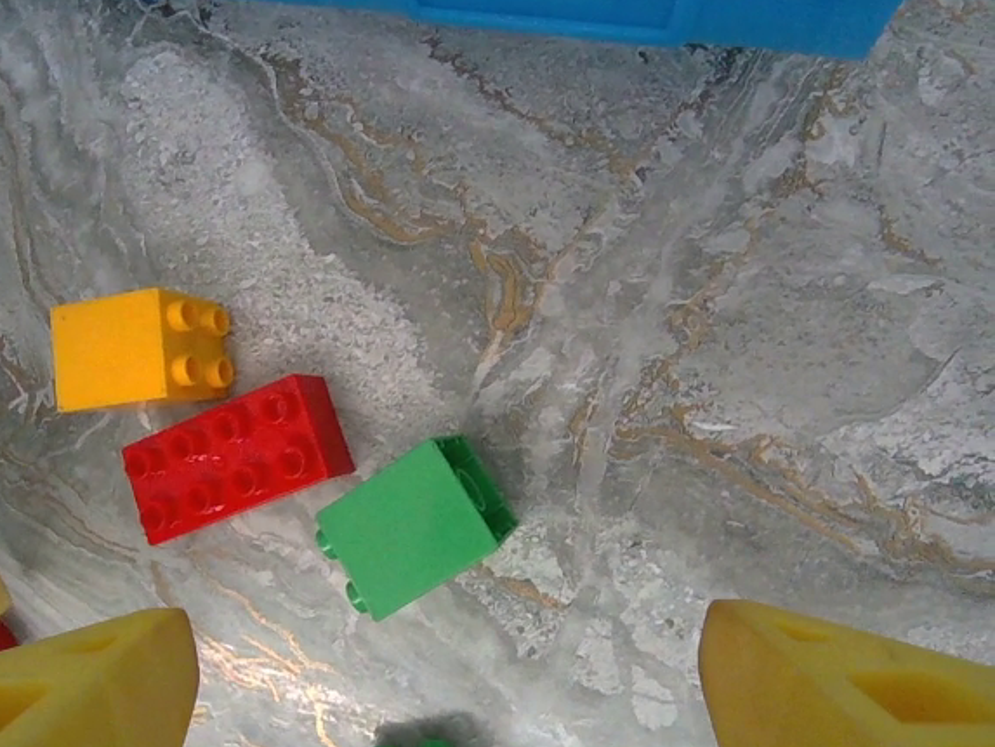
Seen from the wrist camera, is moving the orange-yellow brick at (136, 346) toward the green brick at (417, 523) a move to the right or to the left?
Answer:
right
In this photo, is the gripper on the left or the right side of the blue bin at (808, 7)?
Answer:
left
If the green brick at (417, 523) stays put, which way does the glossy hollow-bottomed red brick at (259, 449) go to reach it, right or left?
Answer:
right
